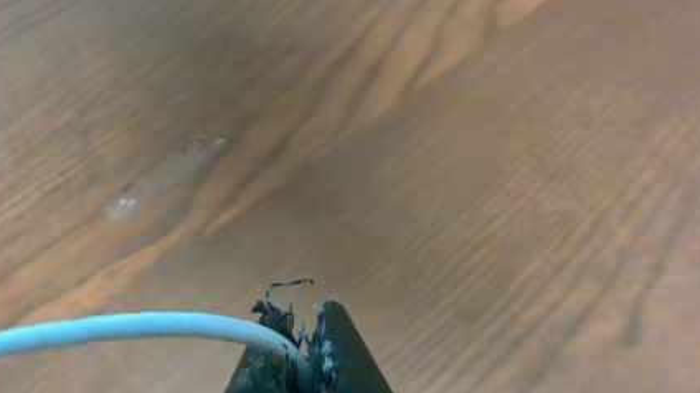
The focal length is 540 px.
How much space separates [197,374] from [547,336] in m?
0.18

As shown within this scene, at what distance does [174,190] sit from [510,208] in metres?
0.19

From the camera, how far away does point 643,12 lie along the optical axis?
34.9 centimetres

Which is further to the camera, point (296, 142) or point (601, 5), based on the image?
point (601, 5)

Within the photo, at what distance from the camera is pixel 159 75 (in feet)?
1.07

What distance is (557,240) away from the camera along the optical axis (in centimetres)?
30.7

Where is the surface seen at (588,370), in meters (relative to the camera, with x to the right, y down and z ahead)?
(0.119, 0.087, 0.289)

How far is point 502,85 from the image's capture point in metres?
0.33

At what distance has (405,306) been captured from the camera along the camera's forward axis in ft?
0.96

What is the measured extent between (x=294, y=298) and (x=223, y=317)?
0.130 ft

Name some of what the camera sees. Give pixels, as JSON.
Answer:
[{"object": "white cable", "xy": [18, 342]}]

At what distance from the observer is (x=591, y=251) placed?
306mm

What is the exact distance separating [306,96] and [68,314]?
18.5 centimetres

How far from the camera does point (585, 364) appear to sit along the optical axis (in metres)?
0.29

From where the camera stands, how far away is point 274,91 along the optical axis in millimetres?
325

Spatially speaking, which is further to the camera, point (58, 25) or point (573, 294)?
point (58, 25)

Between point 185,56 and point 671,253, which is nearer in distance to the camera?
point 671,253

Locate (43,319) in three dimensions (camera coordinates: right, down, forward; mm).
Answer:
(-169, 68, 283)
